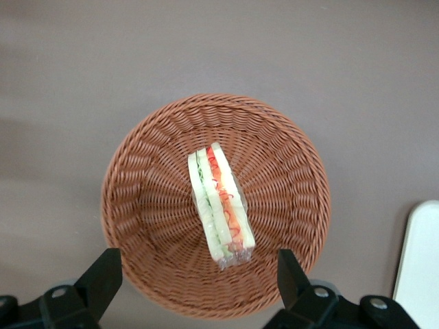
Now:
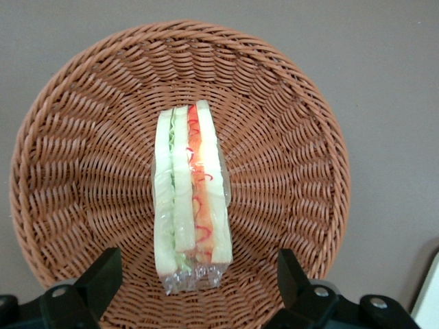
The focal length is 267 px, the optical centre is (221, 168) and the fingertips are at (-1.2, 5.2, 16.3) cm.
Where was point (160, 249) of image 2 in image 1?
[212, 245]
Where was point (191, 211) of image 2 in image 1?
[225, 220]
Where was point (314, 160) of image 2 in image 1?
[300, 167]
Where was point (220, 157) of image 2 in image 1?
[235, 181]
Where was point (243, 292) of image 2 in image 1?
[269, 268]
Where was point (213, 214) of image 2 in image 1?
[238, 219]
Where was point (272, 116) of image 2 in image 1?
[265, 141]
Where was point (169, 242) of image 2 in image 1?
[216, 241]
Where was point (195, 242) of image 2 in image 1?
[232, 237]
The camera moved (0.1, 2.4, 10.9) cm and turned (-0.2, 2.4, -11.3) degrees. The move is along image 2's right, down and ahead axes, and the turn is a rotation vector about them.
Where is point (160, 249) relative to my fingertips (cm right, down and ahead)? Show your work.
Match in image 1: (212, 245)
Lens distortion: small
With the camera's turn undone = (212, 245) rotated by (0.2, -2.4, 11.3) degrees = (186, 240)
Shift in x = 186 - 160 = 26 px
Pixels from centre = 186 - 221 = -35 px
Depth = (focal length × move right - pixels from centre × move ahead) / shift = (267 × 0.1 - (-35) × 10.9) / 26 = (26.7 - (-381.5)) / 26 = 408.2 / 26 = 15.7 cm
Right of the camera = (x - centre x) × depth / focal length = (160 - 221) × 15.7 / 267 = -3.6 cm
Down from the camera = (y - centre y) × depth / focal length = (249 - 168) × 15.7 / 267 = 4.8 cm
Offset = (right, down, depth) - fingertips = (-3.6, 4.8, 15.7) - (-1.2, 5.2, 16.3) = (-2.4, -0.4, -0.6) cm
Is that point where the fingertips would close? maybe
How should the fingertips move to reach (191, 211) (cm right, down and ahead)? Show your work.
Match in image 1: (225, 220)
Lens distortion: small
With the camera's turn undone = (225, 220) rotated by (0.2, -2.4, 11.3) degrees = (204, 218)
Shift in x = 204 - 191 = 13 px
Pixels from centre = 204 - 221 = -17 px
Depth = (focal length × move right - pixels from centre × move ahead) / shift = (267 × 0.1 - (-17) × 10.9) / 13 = (26.7 - (-185.3)) / 13 = 212 / 13 = 16.3 cm
Right of the camera = (x - centre x) × depth / focal length = (191 - 221) × 16.3 / 267 = -1.8 cm
Down from the camera = (y - centre y) × depth / focal length = (211 - 168) × 16.3 / 267 = 2.6 cm
Offset = (right, down, depth) - fingertips = (-1.8, 2.6, 16.3) - (-1.2, 5.2, 16.3) = (-0.6, -2.6, 0.0) cm
Is that point where the fingertips would close? no
